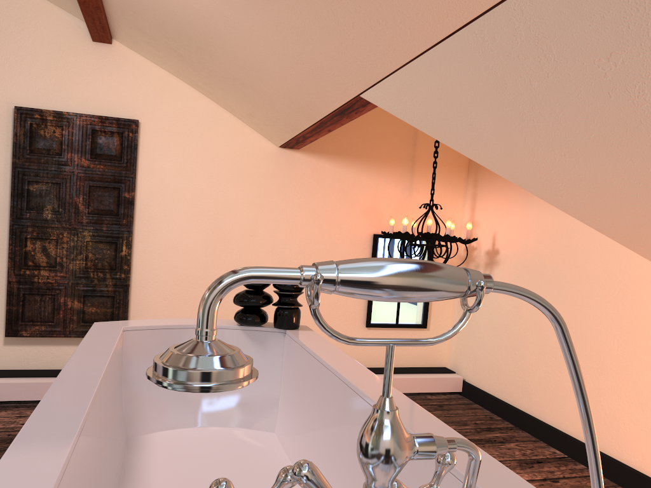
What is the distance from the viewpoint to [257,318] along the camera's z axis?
2145mm

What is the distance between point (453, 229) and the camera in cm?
365

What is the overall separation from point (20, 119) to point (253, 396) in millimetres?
2150

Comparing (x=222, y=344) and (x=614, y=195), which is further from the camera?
(x=614, y=195)

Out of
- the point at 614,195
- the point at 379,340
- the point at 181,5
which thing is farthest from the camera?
the point at 181,5

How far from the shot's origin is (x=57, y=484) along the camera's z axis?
817 mm

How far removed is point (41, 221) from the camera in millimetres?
3160

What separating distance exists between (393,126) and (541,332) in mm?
1639

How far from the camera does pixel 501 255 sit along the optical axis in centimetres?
348

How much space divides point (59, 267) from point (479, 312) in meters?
2.58

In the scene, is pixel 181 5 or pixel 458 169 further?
pixel 458 169

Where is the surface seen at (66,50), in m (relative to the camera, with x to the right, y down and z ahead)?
(-1.47, -1.23, 3.20)

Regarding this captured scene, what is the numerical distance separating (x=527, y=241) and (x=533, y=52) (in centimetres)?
214

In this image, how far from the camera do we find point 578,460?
2759 millimetres

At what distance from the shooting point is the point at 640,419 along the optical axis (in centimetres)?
244

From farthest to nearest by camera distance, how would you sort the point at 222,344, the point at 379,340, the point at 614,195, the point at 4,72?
the point at 4,72
the point at 614,195
the point at 379,340
the point at 222,344

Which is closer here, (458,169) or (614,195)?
(614,195)

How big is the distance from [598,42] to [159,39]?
7.74ft

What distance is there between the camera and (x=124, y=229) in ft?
10.7

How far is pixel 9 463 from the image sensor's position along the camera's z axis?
2.80 ft

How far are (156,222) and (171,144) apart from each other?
0.47 meters

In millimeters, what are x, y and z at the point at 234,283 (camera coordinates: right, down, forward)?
(-59, 11, 366)

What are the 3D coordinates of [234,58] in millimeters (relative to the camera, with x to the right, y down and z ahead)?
(-407, -936, 2529)
